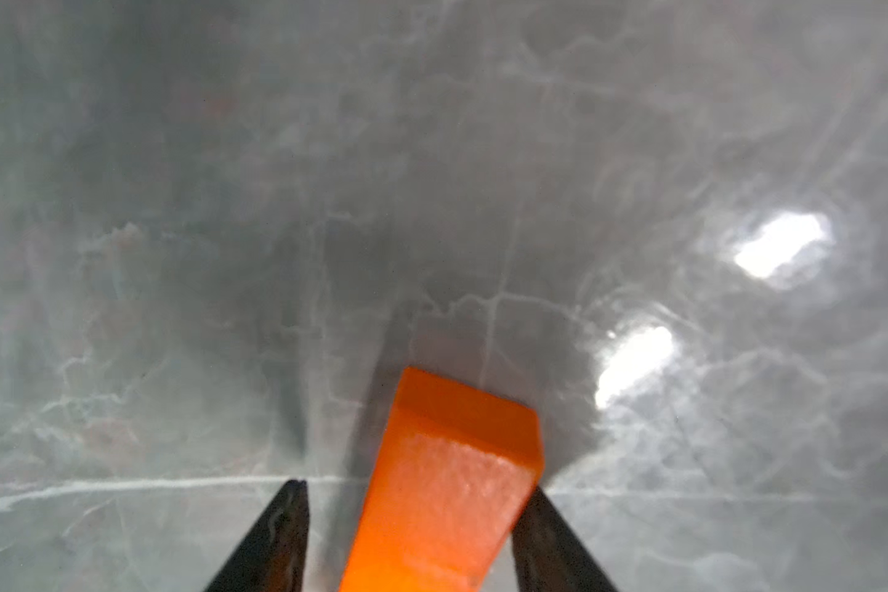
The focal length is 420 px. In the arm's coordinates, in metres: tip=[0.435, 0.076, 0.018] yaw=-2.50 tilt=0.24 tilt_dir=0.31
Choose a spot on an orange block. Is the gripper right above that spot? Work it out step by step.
Orange block: pixel (432, 514)
Where the gripper would land: (392, 505)
Gap right in the image: about 0.010 m
Gap up in the image: about 0.010 m (as if seen from straight overhead; perspective puts the point's pixel below the landing spot)
Image right, in the arm's axes = (cos(yaw), sin(yaw)) = (cos(-2.50), sin(-2.50)) = (-0.801, -0.598)
Image up, in the arm's axes = (-sin(yaw), cos(yaw)) = (0.598, -0.801)
Move = gap right * image right + gap up * image up = 0.010 * (-0.801, -0.598) + 0.010 * (0.598, -0.801) = (-0.002, -0.014) m
New position = tip + move = (0.435, 0.076) + (-0.002, -0.014) = (0.433, 0.062) m
Distance to move = sqrt((-0.002)^2 + (-0.014)^2) = 0.014 m
Lined up (within 0.02 m)? 0.014 < 0.02, so yes
